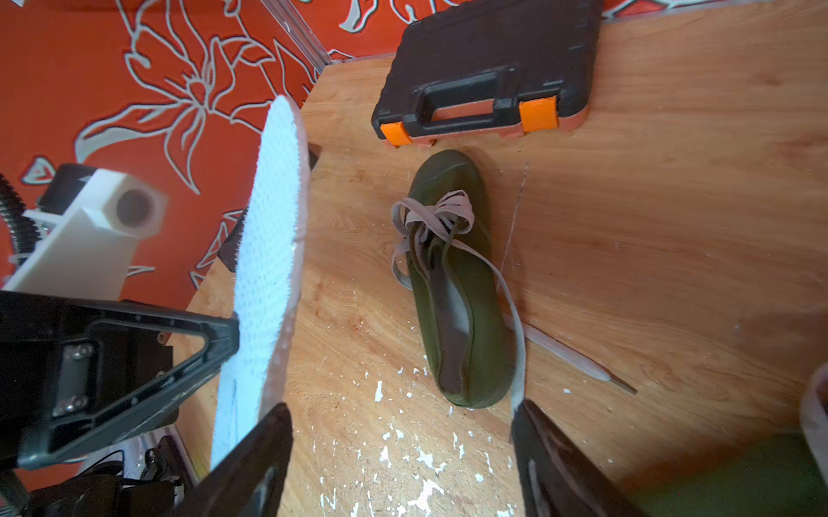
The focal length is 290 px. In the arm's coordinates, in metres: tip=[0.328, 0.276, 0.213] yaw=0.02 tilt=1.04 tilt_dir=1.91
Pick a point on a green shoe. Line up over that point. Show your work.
Green shoe: pixel (446, 246)
Where the gripper would land: (515, 420)
Gap right in the picture ≈ -0.022 m
Gap up in the picture ≈ 0.121 m
Picture right, in the arm's axes = (cos(yaw), sin(yaw)) = (cos(0.02), sin(0.02)) = (1.000, 0.020)
Picture up, in the arm's axes = (-sin(yaw), cos(yaw)) = (-0.020, 1.000)
Move = gap right × picture right + gap up × picture up = -0.022 × (1.000, 0.020) + 0.121 × (-0.020, 1.000) = (-0.024, 0.121) m
New position = tip + move = (0.328, 0.276) + (-0.024, 0.121) = (0.304, 0.397) m
Distance to move = √((-0.024)² + 0.121²) = 0.123 m
Lined up before moving (within 0.02 m)? 0.123 ≥ 0.02, so no
